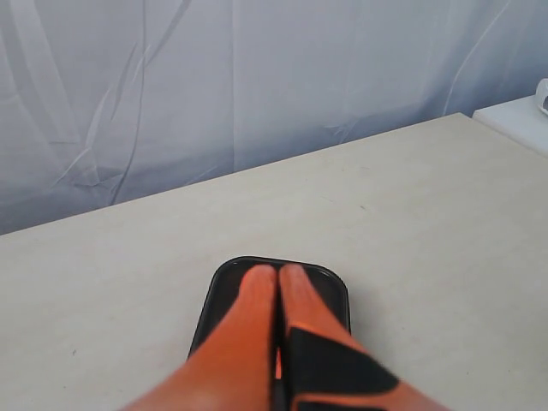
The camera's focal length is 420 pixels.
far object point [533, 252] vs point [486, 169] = point [486, 169]
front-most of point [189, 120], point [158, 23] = point [158, 23]
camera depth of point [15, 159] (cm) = 62.9
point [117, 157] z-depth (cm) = 71.0
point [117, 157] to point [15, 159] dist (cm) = 14.4
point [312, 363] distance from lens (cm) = 7.1
